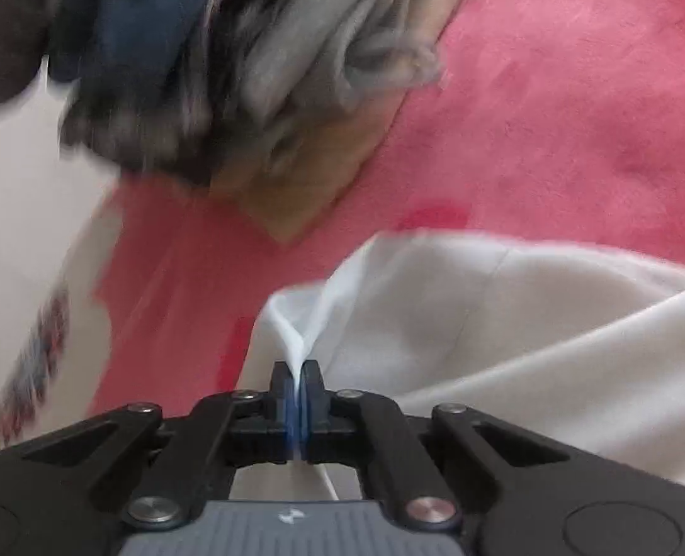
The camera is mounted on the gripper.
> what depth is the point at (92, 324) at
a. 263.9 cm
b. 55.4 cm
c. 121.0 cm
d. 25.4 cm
d.
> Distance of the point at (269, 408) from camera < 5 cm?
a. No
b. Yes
a.
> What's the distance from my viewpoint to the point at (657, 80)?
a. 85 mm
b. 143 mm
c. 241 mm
b.
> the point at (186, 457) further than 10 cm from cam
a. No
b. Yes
a.
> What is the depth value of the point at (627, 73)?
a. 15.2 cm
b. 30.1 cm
a.
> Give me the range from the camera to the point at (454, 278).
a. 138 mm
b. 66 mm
a.
